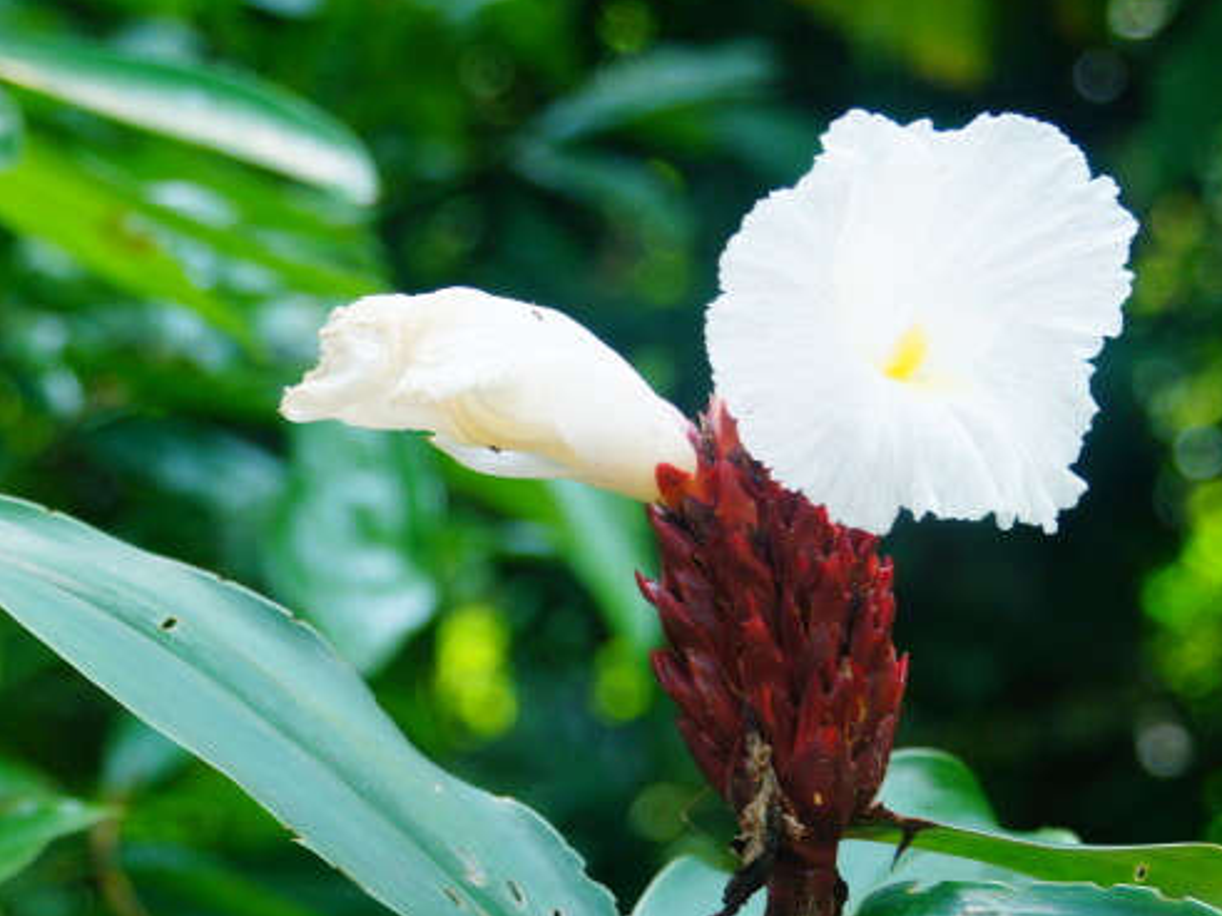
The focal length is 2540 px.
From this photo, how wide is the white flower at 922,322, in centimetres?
7.4 cm

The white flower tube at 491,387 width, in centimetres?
3.1 cm

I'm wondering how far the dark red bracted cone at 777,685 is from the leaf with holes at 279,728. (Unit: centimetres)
8.8 cm

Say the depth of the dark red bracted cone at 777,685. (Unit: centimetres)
44.4 cm

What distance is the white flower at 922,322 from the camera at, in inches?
17.8 in

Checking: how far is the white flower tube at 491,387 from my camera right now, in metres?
0.455 m

